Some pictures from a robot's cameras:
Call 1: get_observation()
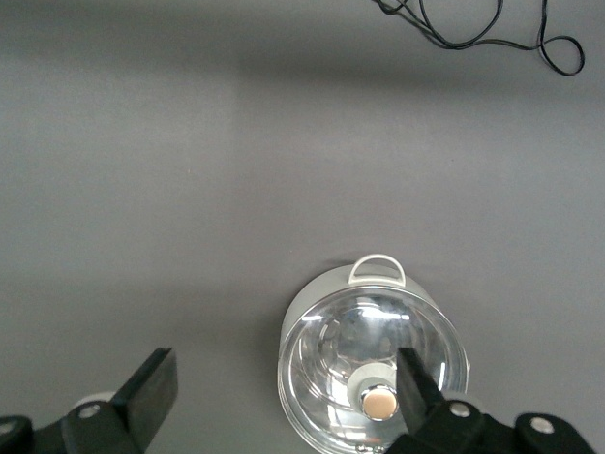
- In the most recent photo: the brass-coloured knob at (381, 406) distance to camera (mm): 404
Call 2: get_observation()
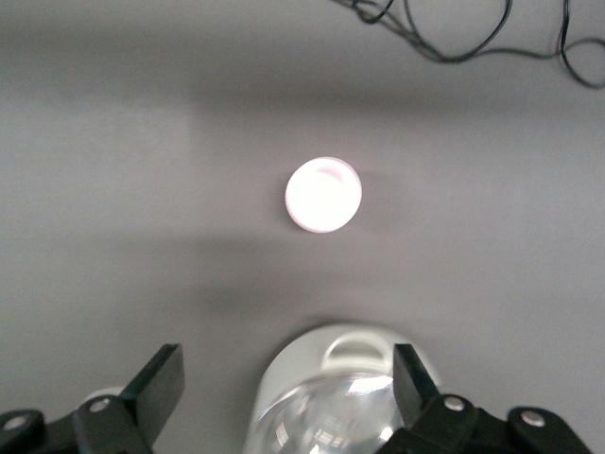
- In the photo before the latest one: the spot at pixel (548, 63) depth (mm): 556
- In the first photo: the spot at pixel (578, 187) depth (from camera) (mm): 572
